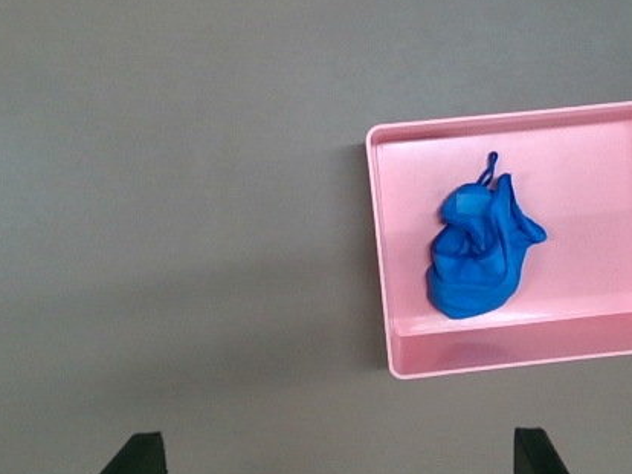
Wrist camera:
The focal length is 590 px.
Of pixel column 525, row 224 and pixel column 8, row 344, the one farther from the camera is pixel column 8, row 344.
Seen from the camera, pixel column 596, row 167 lies at a depth of 60.9 cm.
The depth of pixel column 412, row 149 is 62.5 cm.
The distance between the lens and pixel column 104, row 92 is 64.5 cm.
Seen from the camera, pixel column 205, row 104 lies at a depth of 63.7 cm.
In camera coordinates, pixel column 3, row 188 has a depth of 67.0 cm.
